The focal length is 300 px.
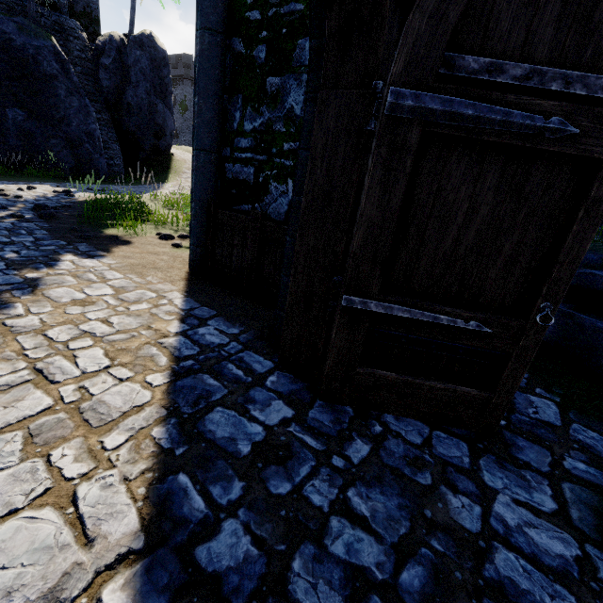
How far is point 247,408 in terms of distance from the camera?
2197 mm

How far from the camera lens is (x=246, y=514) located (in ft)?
4.94

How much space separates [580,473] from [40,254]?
21.3 feet

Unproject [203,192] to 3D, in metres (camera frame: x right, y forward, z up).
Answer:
(-1.42, 4.36, 1.57)

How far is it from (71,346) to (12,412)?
2.57 ft

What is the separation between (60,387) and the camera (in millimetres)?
2092

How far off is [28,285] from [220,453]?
3.33m

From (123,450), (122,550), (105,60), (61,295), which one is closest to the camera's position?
(122,550)

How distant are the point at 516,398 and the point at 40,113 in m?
20.9

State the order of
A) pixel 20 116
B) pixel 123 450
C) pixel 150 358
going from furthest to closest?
pixel 20 116, pixel 150 358, pixel 123 450

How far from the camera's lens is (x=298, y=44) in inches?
128

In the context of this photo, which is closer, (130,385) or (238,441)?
(238,441)

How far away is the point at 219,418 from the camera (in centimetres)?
206

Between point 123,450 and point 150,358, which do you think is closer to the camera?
point 123,450

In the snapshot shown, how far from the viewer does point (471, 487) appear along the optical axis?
1.87 m

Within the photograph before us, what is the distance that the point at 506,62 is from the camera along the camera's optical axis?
157 cm

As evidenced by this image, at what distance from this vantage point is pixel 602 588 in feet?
4.73

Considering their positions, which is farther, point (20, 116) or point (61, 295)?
point (20, 116)

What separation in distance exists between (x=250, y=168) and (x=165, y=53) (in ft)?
74.6

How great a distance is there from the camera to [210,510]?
59.0 inches

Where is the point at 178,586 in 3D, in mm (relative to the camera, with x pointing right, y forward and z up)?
(-493, 1208, -1142)

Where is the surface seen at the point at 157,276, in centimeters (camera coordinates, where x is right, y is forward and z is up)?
(-210, 441, 36)

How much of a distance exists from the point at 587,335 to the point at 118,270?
586cm
